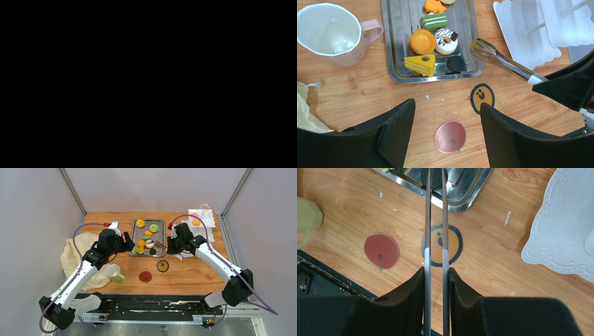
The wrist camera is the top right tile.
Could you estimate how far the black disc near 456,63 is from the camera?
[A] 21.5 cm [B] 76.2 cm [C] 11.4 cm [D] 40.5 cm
D
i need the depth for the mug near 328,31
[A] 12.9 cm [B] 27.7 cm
B
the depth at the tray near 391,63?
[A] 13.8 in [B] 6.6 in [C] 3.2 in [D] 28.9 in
A
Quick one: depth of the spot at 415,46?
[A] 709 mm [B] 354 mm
B
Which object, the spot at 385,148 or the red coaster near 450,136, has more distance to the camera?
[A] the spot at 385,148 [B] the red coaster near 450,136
B
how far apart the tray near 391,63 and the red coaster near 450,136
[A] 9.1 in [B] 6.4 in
A
